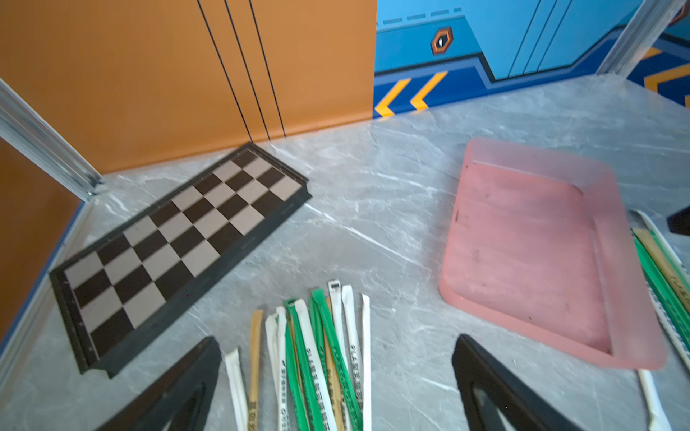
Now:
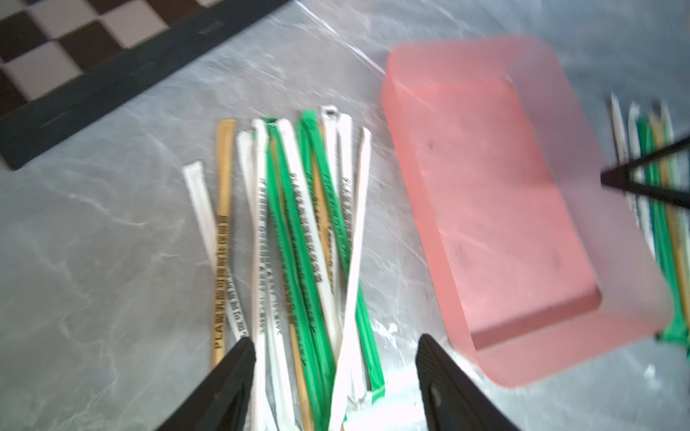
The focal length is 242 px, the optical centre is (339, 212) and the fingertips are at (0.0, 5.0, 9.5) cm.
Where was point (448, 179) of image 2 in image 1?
[446, 328]
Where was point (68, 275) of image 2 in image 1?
out of view
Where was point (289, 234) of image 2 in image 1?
[307, 413]
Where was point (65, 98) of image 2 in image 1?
[153, 320]
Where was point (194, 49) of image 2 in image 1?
[236, 258]
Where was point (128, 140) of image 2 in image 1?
[189, 338]
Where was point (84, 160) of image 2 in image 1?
[158, 361]
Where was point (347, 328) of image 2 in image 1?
out of view
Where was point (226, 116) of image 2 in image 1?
[257, 304]
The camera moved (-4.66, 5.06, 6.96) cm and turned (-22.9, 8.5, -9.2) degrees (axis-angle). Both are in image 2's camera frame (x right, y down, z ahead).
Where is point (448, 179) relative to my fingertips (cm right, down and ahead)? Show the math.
Match in image 1: (446, 328)
Lens distortion: small
With the camera's turn undone = (446, 328) rotated by (22.9, -8.5, 9.2) degrees = (387, 231)
Disparity in x = 387 - 448 = -61 px
Pixels from centre = 387 - 339 = 48 px
Depth = (focal length · move right - pixels from centre · move ahead) / disparity = (242 · (-4.66) - 48 · 6.96) / (-61) = (-1127.72 - 334.08) / (-61) = -1461.8 / (-61) = 24.0 cm
Right of the camera ≈ 10.9 cm
Down from the camera ≈ -3.0 cm
From the fingertips = (right, down, depth) - fingertips = (10.9, -3.0, 24.0) - (0.0, 5.0, 9.5) = (10.9, -8.0, 14.5) cm
Between the fingers? no
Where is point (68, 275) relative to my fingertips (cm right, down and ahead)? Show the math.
Match in image 1: out of view, so can't triangulate
Depth ≈ 17.8 cm
Right of the camera ≈ -20.1 cm
Down from the camera ≈ 4.4 cm
From the fingertips = (right, down, depth) - fingertips = (-20.1, 4.4, 17.8) - (0.0, 5.0, 9.5) = (-20.1, -0.6, 8.3) cm
Between the fingers? no
